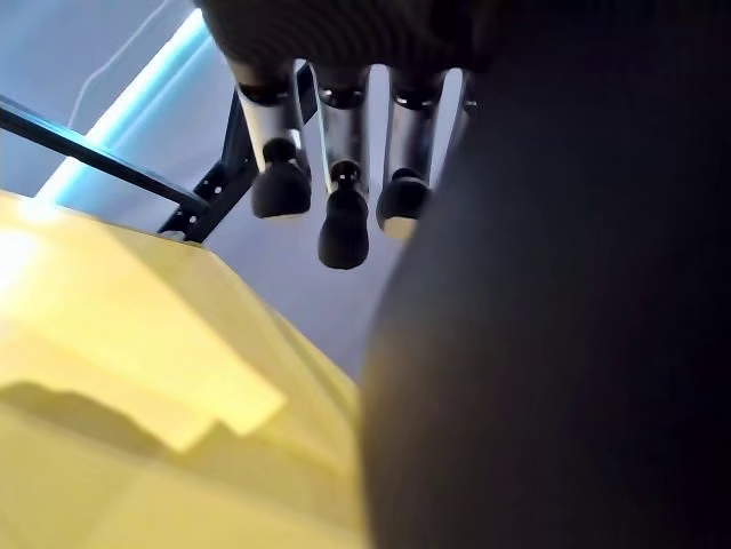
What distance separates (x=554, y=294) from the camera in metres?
0.054

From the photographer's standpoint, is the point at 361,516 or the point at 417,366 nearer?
the point at 417,366

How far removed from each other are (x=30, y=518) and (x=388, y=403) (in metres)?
0.078

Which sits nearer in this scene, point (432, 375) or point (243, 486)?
point (432, 375)

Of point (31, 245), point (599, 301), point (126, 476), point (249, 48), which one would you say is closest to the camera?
point (599, 301)

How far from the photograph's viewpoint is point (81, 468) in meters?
0.090

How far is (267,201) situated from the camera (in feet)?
0.399

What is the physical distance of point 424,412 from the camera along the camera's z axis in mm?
74

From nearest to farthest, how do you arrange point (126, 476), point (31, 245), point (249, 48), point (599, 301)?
1. point (599, 301)
2. point (249, 48)
3. point (126, 476)
4. point (31, 245)

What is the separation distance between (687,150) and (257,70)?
0.259ft

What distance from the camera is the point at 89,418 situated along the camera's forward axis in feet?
0.426

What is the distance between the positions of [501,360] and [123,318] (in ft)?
0.538

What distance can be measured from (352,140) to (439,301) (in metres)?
0.075

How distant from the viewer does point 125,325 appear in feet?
0.518

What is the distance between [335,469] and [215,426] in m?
0.071

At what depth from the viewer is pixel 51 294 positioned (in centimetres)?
14.2

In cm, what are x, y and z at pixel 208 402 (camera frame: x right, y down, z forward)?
(-7.5, 4.8, 16.4)

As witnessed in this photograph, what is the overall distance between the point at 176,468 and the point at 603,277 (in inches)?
6.11

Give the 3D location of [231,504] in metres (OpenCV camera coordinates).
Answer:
(-0.056, 0.082, 0.142)

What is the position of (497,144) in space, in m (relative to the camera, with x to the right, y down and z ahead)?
(0.023, -0.027, 0.065)

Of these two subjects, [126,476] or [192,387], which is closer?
[126,476]

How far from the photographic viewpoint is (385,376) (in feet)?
0.273

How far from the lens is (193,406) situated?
158mm
